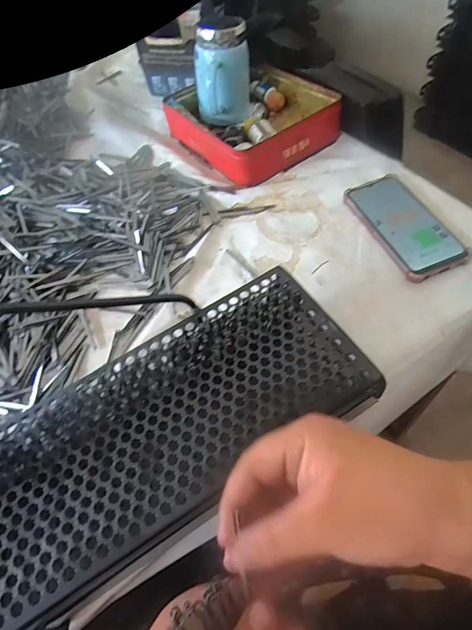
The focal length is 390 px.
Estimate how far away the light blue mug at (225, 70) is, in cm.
62.7
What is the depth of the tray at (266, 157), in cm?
63.8
